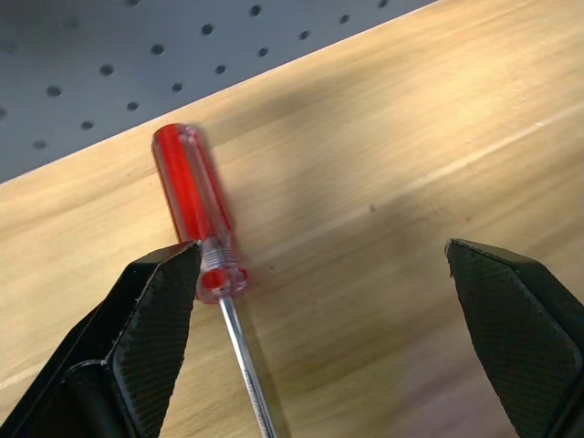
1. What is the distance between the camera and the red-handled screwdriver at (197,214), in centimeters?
15.9 centimeters
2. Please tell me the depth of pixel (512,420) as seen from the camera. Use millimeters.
74 millimeters
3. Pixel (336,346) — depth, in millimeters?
145 millimeters
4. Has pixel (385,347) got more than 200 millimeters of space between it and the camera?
no
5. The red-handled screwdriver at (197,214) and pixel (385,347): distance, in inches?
3.8 inches
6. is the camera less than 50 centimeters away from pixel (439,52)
yes
